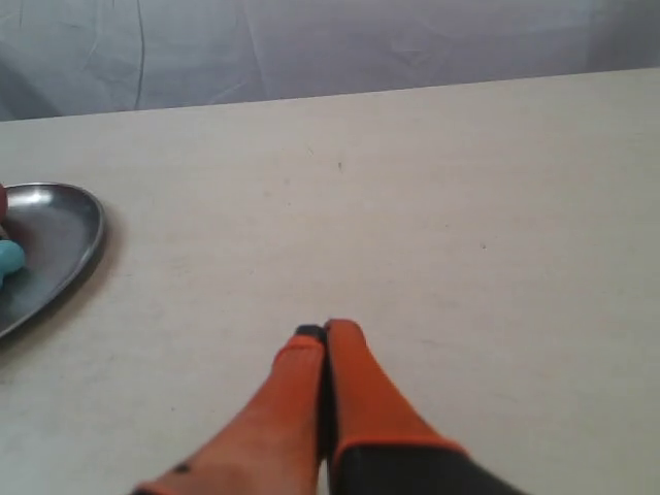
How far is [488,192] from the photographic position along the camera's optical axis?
0.452 m

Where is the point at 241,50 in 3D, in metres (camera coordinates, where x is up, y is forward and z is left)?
(0.276, 0.795, 0.135)

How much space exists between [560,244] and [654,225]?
0.074m

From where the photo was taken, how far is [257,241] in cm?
44.1

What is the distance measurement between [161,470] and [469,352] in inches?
7.63

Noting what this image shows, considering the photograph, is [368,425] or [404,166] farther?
[404,166]

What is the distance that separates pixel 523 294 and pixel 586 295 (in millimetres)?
40

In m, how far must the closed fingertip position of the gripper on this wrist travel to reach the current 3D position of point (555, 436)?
0.209

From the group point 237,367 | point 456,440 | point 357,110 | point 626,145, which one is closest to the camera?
point 456,440

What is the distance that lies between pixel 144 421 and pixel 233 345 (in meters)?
0.070

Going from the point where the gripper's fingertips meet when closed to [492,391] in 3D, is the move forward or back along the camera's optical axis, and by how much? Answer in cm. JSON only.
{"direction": "forward", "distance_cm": 17.7}

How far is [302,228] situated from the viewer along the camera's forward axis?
17.63 inches

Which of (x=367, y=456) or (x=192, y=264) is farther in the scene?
(x=192, y=264)

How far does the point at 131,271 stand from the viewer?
43.2 cm

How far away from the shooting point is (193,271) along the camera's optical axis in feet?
1.380

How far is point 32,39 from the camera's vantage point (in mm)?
840

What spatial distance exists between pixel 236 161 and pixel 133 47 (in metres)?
0.396

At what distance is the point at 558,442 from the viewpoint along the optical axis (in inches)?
10.57

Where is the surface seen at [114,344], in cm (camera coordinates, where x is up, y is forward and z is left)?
(-8.5, 36.8, 15.3)

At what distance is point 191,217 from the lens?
0.486 m

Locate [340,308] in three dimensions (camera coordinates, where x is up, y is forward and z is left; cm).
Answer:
(-5.9, 36.5, -0.9)

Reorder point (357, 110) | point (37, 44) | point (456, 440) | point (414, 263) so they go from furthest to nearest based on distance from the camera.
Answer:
point (37, 44) → point (357, 110) → point (414, 263) → point (456, 440)

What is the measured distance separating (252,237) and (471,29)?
1.591ft

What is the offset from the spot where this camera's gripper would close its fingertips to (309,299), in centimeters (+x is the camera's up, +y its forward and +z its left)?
(-2.2, 25.6, 1.3)

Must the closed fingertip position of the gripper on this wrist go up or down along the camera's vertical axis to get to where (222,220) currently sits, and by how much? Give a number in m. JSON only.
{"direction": "up", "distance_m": 0.039}

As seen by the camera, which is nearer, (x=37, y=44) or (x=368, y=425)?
(x=368, y=425)

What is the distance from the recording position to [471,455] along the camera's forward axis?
269 millimetres
